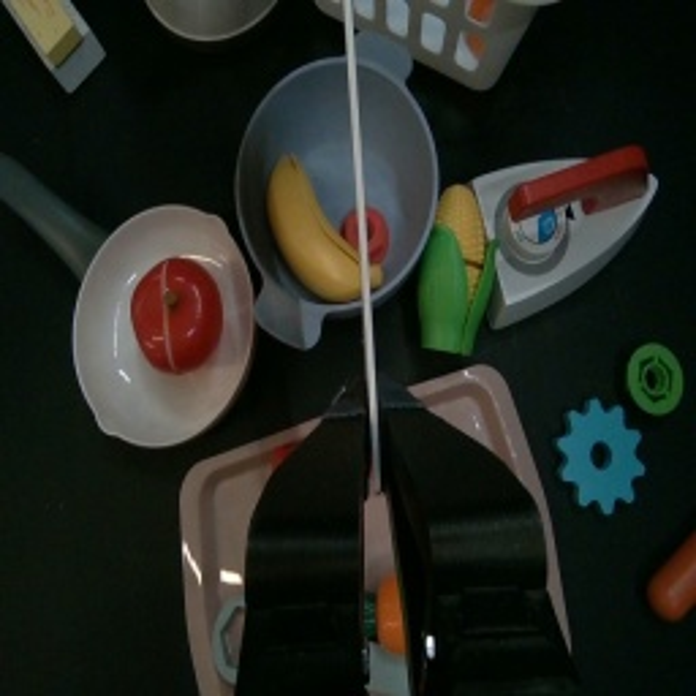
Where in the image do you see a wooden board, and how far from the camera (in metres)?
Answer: I don't see the wooden board anywhere in the frame.
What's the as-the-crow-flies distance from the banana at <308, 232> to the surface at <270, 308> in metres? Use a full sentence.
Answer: The banana at <308, 232> and the surface at <270, 308> are 0.049m apart.
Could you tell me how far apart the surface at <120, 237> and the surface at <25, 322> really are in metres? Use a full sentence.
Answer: The distance separating the surface at <120, 237> and the surface at <25, 322> is roughly 0.096m.
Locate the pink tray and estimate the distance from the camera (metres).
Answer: <224, 490>, 0.286m
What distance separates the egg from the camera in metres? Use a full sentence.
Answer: This photo doesn't show any egg.
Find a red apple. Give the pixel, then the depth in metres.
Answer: <180, 311>, 0.260m
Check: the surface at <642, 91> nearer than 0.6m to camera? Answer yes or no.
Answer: yes
